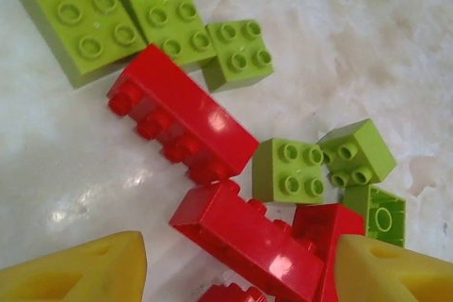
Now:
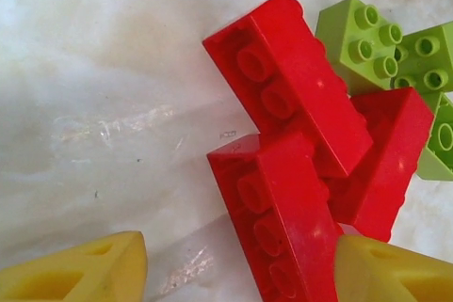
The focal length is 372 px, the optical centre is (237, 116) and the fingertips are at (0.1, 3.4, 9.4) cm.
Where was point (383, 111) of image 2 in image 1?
[321, 223]
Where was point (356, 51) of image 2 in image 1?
[285, 189]
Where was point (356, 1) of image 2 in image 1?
[276, 141]
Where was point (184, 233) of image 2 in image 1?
out of view
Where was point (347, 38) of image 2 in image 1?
[275, 177]
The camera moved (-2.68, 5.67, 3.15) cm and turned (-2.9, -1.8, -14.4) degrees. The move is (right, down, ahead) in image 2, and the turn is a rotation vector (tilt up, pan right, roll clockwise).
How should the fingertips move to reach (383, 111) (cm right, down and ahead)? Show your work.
Match in image 1: (321, 223)
Lens distortion: small
With the camera's turn undone = (321, 223) rotated by (2.9, 1.8, 14.4) degrees = (305, 222)
Shift in y = 222 − 111 = 111 px
Pixels from centre = 222 − 116 = 106 px
Depth = (focal length × move down − pixels from centre × move ahead) / shift = (372 × 5.67 − 106 × 3.15) / 111 = (2109.24 − 333.9) / 111 = 1775.34 / 111 = 16.0 cm
Right of the camera = (x − centre x) × depth / focal length = (383 − 237) × 16.0 / 372 = 6.3 cm
Down from the camera = (y − centre y) × depth / focal length = (111 − 116) × 16.0 / 372 = -0.2 cm
From the fingertips = (right, down, depth) − fingertips = (6.3, -0.2, 16.0) − (0.1, 3.4, 9.4) = (6.2, -3.6, 6.6) cm
Between the fingers? no
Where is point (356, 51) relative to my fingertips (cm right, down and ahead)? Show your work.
Match in image 1: (285, 189)
Lens distortion: small
With the camera's turn undone = (285, 189) rotated by (2.9, 1.8, 14.4) degrees = (279, 181)
Shift in y = 181 − 51 = 130 px
Pixels from centre = 181 − 116 = 65 px
Depth = (focal length × move down − pixels from centre × move ahead) / shift = (372 × 5.67 − 65 × 3.15) / 130 = (2109.24 − 204.75) / 130 = 1904.49 / 130 = 14.6 cm
Right of the camera = (x − centre x) × depth / focal length = (356 − 237) × 14.6 / 372 = 4.7 cm
Down from the camera = (y − centre y) × depth / focal length = (51 − 116) × 14.6 / 372 = -2.6 cm
From the fingertips = (right, down, depth) − fingertips = (4.7, -2.6, 14.6) − (0.1, 3.4, 9.4) = (4.6, -6.0, 5.2) cm
Between the fingers? no
